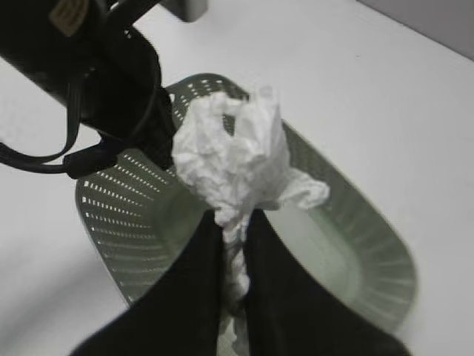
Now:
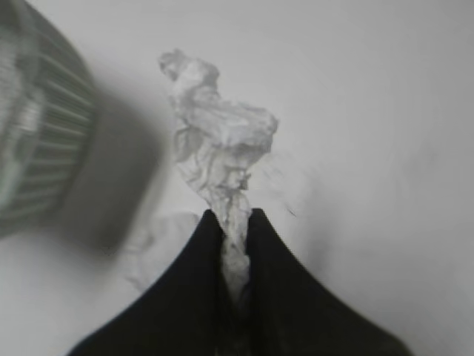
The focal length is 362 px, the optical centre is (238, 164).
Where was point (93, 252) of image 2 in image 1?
out of view
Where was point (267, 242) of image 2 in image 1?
on the gripper
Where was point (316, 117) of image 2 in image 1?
out of view
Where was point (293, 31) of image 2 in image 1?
out of view
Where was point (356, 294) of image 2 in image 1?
out of view
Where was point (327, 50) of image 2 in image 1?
out of view
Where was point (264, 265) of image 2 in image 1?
on the gripper
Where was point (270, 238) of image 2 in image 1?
on the gripper
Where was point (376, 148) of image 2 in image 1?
out of view
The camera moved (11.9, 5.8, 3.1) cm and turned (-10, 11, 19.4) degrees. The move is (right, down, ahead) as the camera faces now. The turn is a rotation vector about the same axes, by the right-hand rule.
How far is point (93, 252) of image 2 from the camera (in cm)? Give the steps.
In image 1: out of view, so can't triangulate
Estimated depth ≈ 29.8 cm
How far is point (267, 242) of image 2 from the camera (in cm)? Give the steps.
In image 1: it moves with the camera, so can't triangulate
Estimated depth ≈ 9.5 cm
